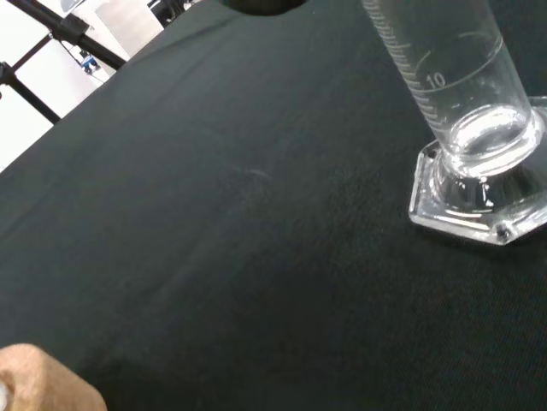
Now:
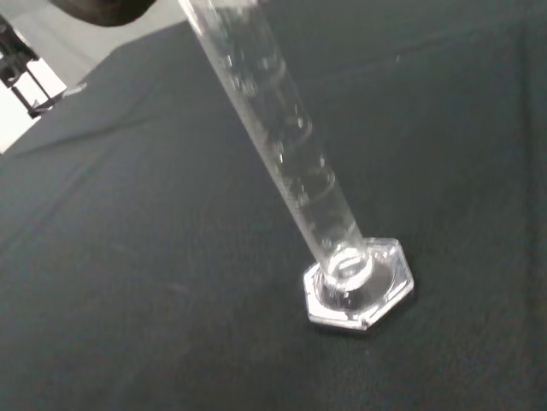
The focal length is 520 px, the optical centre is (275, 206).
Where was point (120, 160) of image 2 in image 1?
[229, 47]
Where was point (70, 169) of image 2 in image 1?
[180, 64]
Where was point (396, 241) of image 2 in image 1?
out of view
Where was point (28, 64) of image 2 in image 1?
[184, 3]
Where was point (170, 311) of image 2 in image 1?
[245, 199]
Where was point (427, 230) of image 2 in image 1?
out of view
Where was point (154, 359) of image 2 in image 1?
[214, 254]
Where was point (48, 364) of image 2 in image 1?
[107, 254]
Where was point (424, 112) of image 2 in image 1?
out of view
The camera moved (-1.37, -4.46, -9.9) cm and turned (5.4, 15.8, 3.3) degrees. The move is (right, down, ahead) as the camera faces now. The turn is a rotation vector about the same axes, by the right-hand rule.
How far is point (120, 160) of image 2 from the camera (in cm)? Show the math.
In image 1: (229, 47)
Lens distortion: small
Corrected for the turn = (229, 47) rotated by (-5.4, -15.8, -3.3) degrees = (72, 98)
Parallax in y = 98 - 160 = -62 px
Pixels from centre = 98 - 206 = -108 px
Depth = (focal length · move down - pixels from centre · move ahead) / parallax = (520 · (-4.46) - (-108) · (-9.9)) / (-62) = (-2319.2 - 1069.2) / (-62) = -3388.4 / (-62) = 54.7 cm
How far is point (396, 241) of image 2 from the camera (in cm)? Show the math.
In image 1: out of view, so can't triangulate
Depth by eye ≈ 28.9 cm
